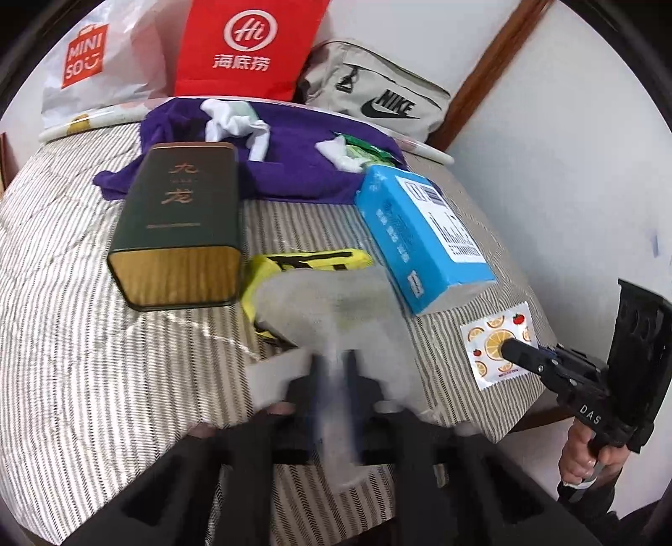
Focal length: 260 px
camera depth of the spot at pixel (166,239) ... 10.9 cm.
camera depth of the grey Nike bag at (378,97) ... 39.1 cm.
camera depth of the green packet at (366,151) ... 32.2 cm.
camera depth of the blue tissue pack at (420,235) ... 20.4 cm.
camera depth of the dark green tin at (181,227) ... 11.5 cm.
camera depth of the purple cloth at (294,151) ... 30.8 cm.
